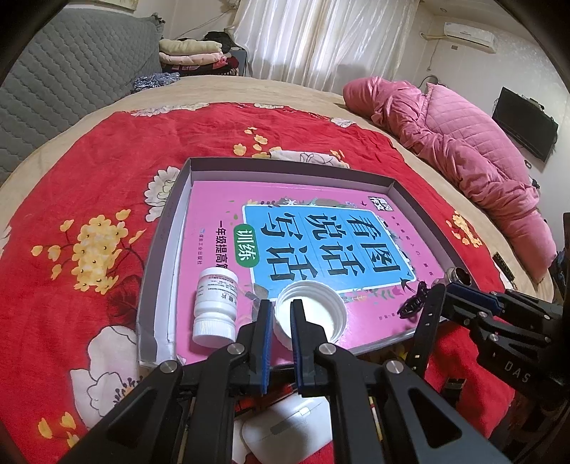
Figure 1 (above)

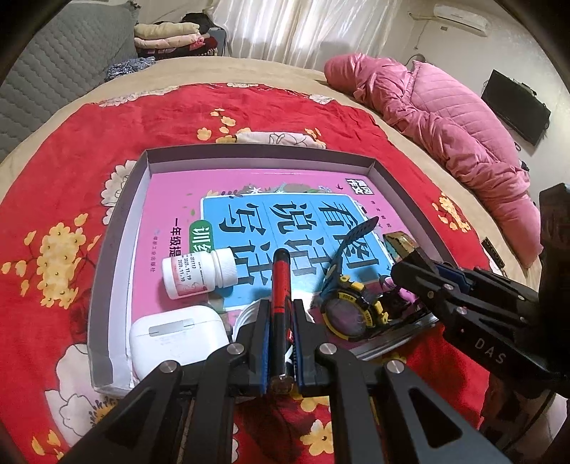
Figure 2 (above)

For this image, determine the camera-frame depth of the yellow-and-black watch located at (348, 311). 0.122 m.
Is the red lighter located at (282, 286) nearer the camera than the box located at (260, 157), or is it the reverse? The red lighter.
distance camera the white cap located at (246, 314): 0.122 m.
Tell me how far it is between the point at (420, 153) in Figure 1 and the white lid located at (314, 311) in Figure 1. 0.785 m.
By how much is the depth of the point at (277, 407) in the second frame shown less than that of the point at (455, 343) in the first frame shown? 0.047 m.
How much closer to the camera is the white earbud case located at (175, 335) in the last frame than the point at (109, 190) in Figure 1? 0.095 m.
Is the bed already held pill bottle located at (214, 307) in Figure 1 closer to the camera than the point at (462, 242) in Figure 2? Yep.
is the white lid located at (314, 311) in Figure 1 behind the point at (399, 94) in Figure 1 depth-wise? Nope.
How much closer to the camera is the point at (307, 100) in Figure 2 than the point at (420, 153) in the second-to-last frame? 0.146 m.
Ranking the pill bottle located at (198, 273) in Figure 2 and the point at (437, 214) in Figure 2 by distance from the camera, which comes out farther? The point at (437, 214) in Figure 2.
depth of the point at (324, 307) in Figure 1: 0.151 m.
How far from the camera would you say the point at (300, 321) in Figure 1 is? 0.099 m.
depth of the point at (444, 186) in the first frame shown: 0.505 m.
